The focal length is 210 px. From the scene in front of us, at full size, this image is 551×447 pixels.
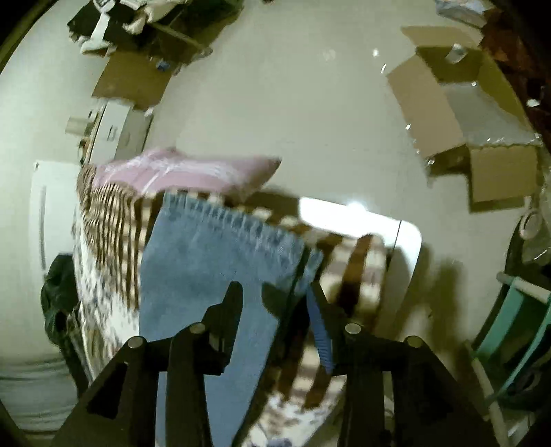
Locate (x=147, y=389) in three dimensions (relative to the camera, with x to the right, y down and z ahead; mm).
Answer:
(-41, 51, 46)

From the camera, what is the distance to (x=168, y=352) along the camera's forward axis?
2.48 inches

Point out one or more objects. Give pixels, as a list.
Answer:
- hemmed leg (220,254)

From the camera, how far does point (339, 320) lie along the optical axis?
0.281 feet

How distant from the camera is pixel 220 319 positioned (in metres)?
0.081

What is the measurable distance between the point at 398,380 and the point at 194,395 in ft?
0.228

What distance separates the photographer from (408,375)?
0.164 ft

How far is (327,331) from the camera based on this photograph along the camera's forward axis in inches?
3.11

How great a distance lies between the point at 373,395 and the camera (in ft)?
0.145

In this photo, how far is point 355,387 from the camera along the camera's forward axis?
49 mm

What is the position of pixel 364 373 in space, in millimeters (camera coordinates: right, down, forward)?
(30, 46, 54)

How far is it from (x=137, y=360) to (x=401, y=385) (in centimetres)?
9.2

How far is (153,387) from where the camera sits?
1.96 inches
